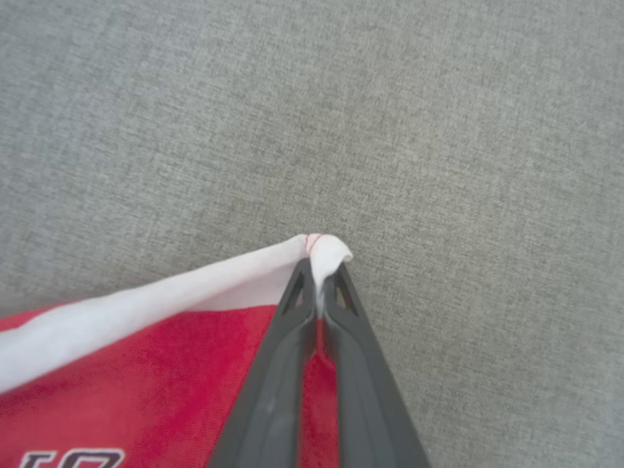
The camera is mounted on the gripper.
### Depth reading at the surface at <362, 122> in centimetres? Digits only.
10.3

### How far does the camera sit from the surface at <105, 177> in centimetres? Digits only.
10.0

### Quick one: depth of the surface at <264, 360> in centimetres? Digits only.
6.5

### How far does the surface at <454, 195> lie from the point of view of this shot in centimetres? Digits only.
10.1

